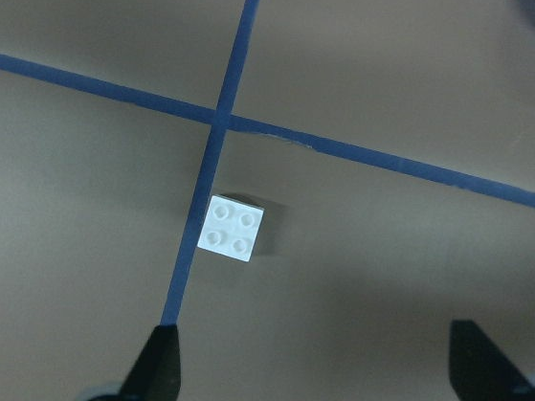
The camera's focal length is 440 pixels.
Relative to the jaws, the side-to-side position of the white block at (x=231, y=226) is 4.0 cm left.
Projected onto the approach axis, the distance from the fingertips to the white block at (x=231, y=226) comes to 9.8 cm.
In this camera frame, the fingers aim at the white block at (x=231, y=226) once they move up.
